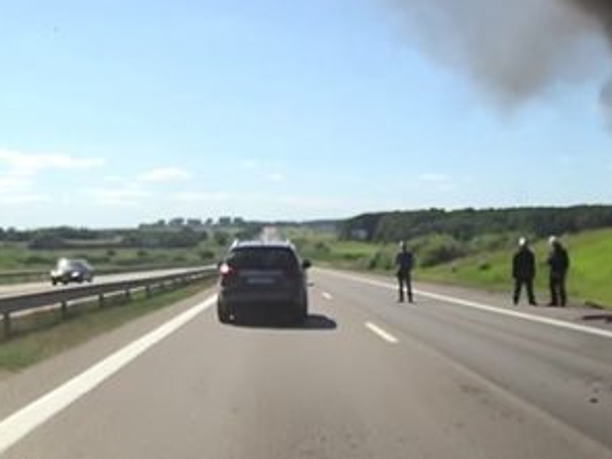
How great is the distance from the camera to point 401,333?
835 inches

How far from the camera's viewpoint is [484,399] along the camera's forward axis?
37.0 feet

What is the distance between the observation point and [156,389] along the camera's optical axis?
12389 mm

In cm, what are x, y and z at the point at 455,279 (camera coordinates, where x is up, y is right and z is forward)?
(-267, 795, 6018)

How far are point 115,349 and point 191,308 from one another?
14.0 m

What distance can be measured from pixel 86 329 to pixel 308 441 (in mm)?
15233

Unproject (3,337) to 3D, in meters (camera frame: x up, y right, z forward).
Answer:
(-1.94, -5.43, 20.48)

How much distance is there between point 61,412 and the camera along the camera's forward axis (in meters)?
10.6

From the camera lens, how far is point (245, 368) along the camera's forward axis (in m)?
14.6

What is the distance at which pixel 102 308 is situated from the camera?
32211 mm

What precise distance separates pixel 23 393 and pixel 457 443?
5.50m

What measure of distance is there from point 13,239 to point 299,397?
782 inches

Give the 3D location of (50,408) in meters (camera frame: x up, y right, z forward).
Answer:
(-1.70, -2.43, 10.86)

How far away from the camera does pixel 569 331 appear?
2090 cm

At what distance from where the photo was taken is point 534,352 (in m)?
16.8

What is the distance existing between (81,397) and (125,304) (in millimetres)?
23764

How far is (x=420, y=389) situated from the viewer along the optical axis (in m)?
12.3
